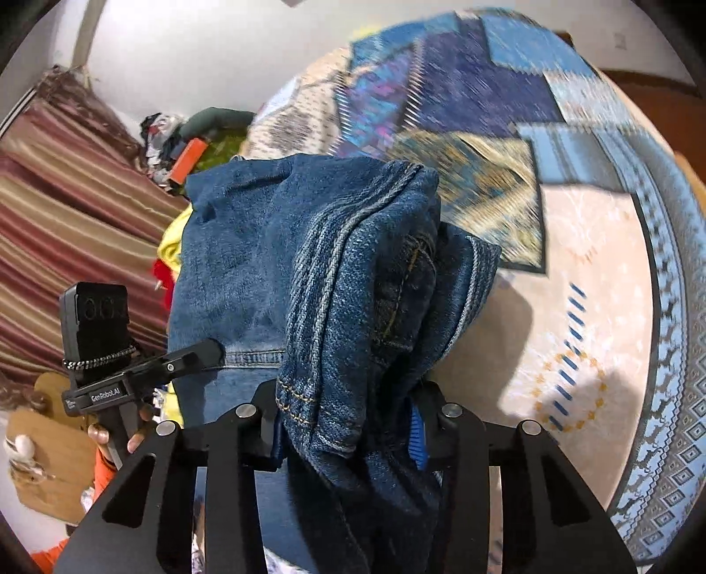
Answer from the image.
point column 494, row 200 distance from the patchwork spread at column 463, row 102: 19 cm
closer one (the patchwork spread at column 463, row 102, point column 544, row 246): point column 544, row 246
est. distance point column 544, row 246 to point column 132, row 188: 207 cm
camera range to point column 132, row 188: 132 cm
